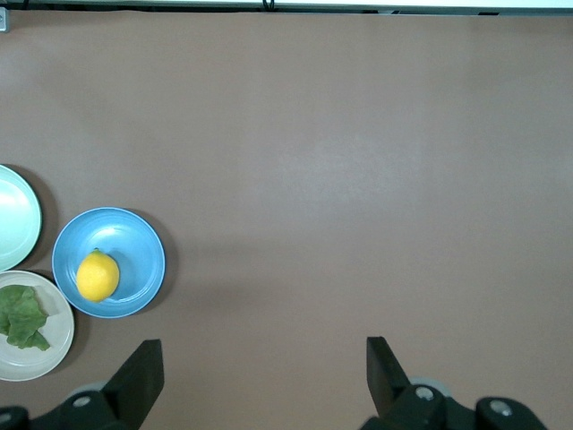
1. Hey, how wide's the lemon? Give it in centimeters.
Something like 7.1 centimetres.
2. What's the minimum gripper opening that fits around the blue plate located at (114, 230)? Give it in centimeters.
About 19.7 centimetres.
